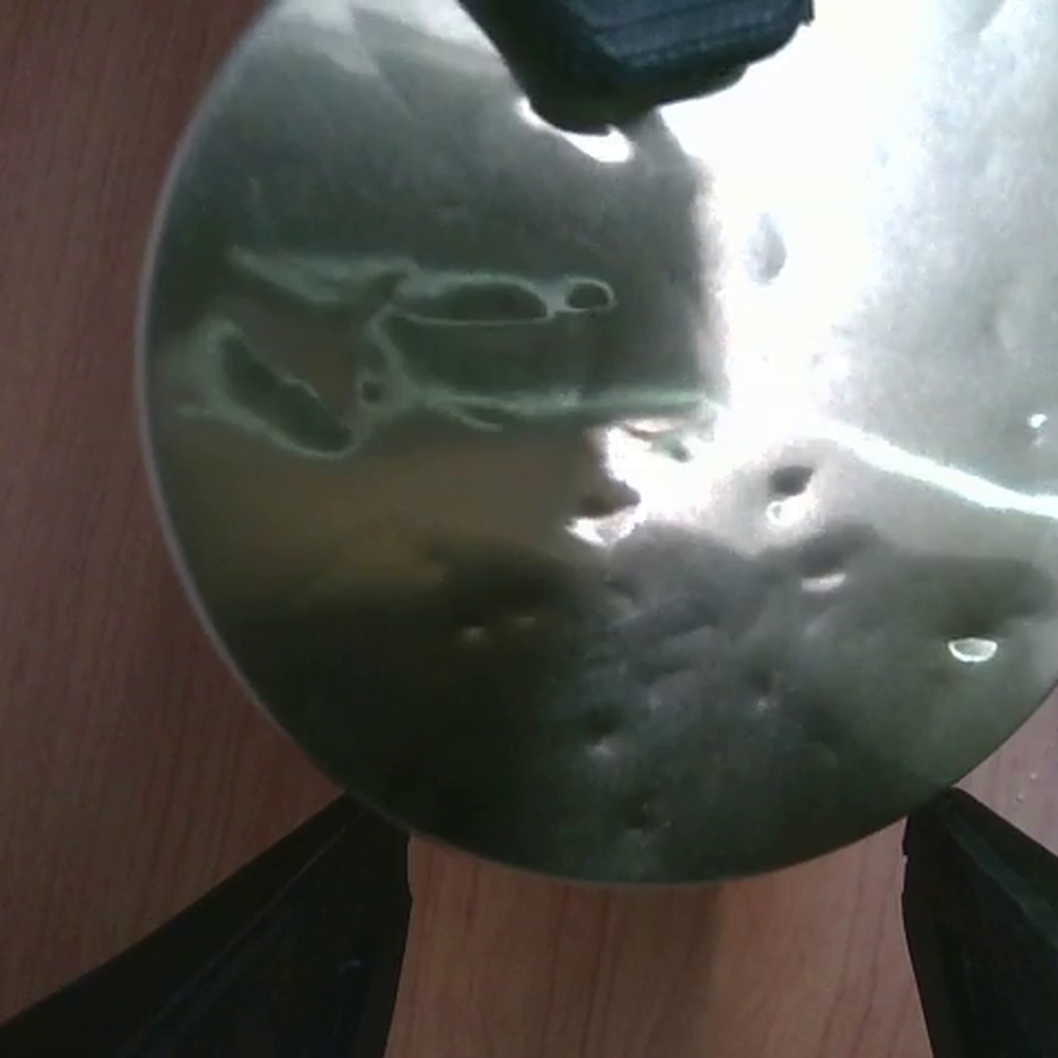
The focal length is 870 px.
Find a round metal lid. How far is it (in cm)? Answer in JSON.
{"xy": [653, 486], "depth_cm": 7.5}
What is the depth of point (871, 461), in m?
0.08
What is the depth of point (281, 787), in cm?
14.7
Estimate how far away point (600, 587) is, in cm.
7.5
